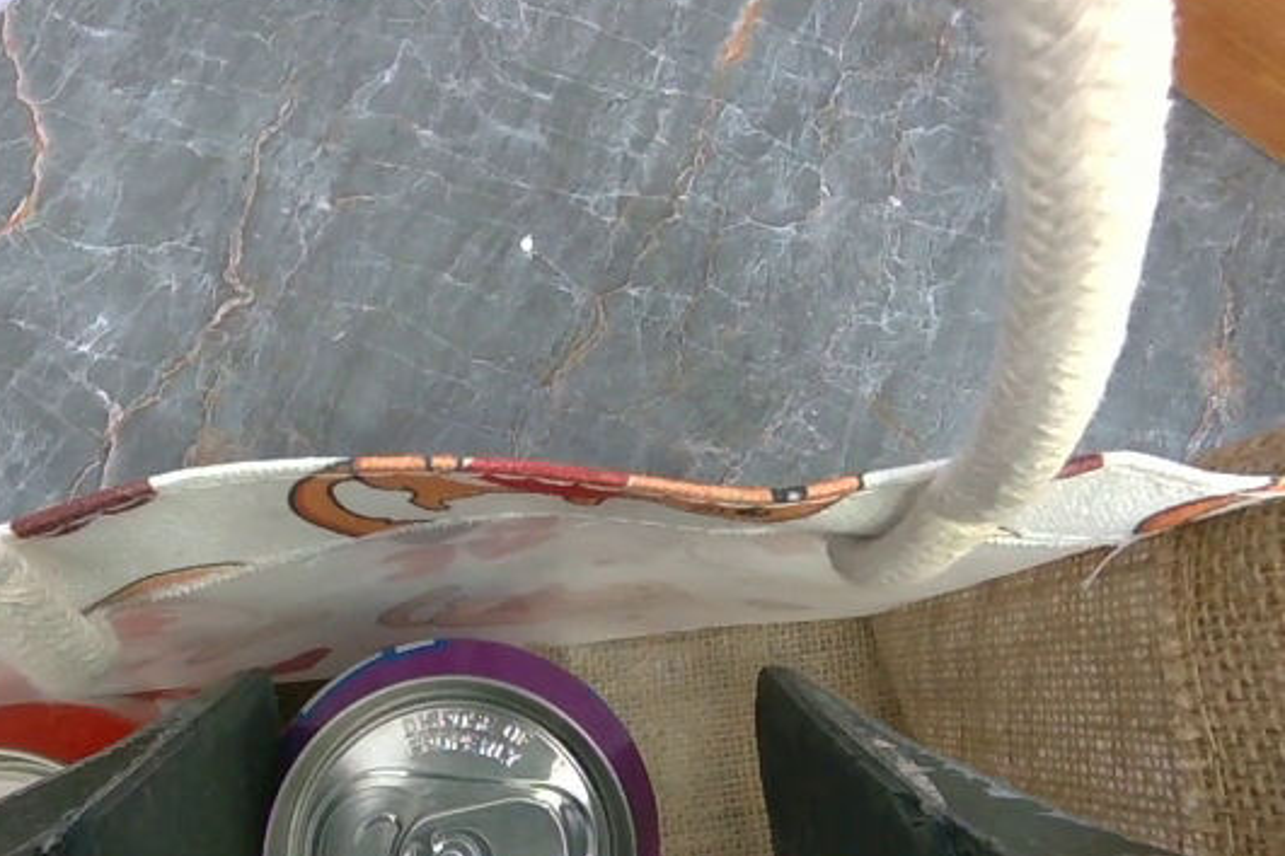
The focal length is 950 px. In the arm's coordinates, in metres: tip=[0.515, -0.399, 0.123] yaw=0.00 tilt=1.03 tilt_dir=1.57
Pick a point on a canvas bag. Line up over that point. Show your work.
Canvas bag: pixel (148, 588)
Going straight down, the gripper lands at: (510, 683)
Error right in the picture ≈ -0.048 m
Error up in the picture ≈ 0.011 m
Picture right, in the arm's axes = (cos(yaw), sin(yaw)) = (cos(0.00), sin(0.00)) = (1.000, 0.000)
Picture up, in the arm's axes = (-sin(yaw), cos(yaw)) = (0.000, 1.000)
Move = error right × picture right + error up × picture up = -0.048 × (1.000, 0.000) + 0.011 × (0.000, 1.000) = (-0.048, 0.011) m
Goal = tip + move = (0.515, -0.399) + (-0.048, 0.011) = (0.467, -0.388) m
Length of the move = √((-0.048)² + 0.011²) = 0.049 m
Lined up before the move (within 0.02 m)? 0.049 ≥ 0.02, so no
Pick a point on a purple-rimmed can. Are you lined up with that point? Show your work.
Purple-rimmed can: pixel (465, 842)
Going straight down, the gripper lands at: (510, 683)
Error right in the picture ≈ -0.007 m
Error up in the picture ≈ -0.023 m
Picture right, in the arm's axes = (cos(yaw), sin(yaw)) = (cos(0.00), sin(0.00)) = (1.000, 0.000)
Picture up, in the arm's axes = (-sin(yaw), cos(yaw)) = (0.000, 1.000)
Move = error right × picture right + error up × picture up = -0.007 × (1.000, 0.000) + (-0.023) × (0.000, 1.000) = (-0.007, -0.023) m
Goal = tip + move = (0.515, -0.399) + (-0.007, -0.023) = (0.508, -0.422) m
Length of the move = √((-0.007)² + (-0.023)²) = 0.024 m
Lined up (within 0.02 m)? 0.024 ≥ 0.02, so no
